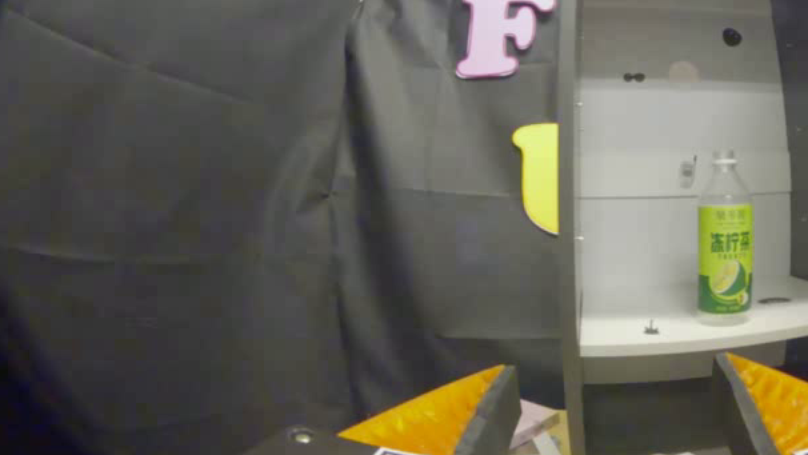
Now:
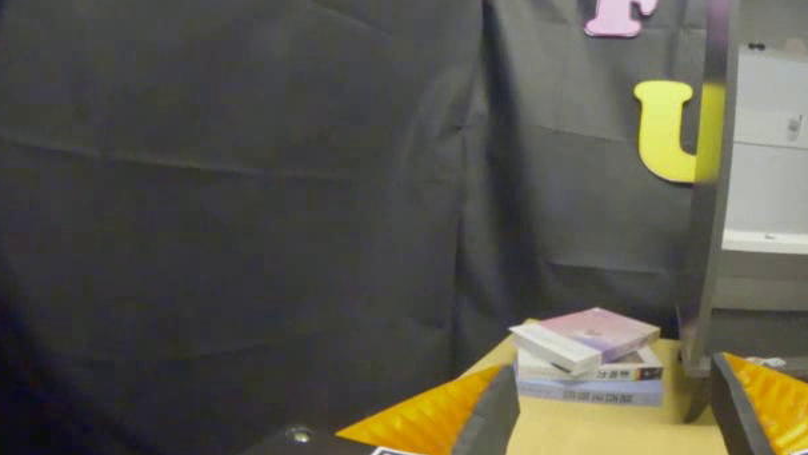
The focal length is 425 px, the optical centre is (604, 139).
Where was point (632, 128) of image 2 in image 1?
[514, 181]
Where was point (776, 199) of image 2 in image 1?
[661, 265]
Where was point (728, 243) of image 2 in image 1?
[590, 343]
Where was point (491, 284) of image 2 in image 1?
[385, 359]
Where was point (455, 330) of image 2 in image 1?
[358, 404]
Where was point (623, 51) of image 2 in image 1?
[499, 93]
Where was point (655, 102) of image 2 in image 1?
[535, 148]
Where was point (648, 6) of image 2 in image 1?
[524, 38]
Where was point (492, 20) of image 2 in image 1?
[355, 71]
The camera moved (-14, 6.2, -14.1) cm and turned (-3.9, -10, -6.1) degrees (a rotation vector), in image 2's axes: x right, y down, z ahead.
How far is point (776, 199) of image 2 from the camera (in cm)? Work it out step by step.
In image 1: (661, 265)
Lens distortion: too large to triangulate
Depth: about 79.0 cm
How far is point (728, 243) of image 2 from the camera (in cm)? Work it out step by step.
In image 1: (590, 343)
Lens distortion: too large to triangulate
Depth: about 52.7 cm
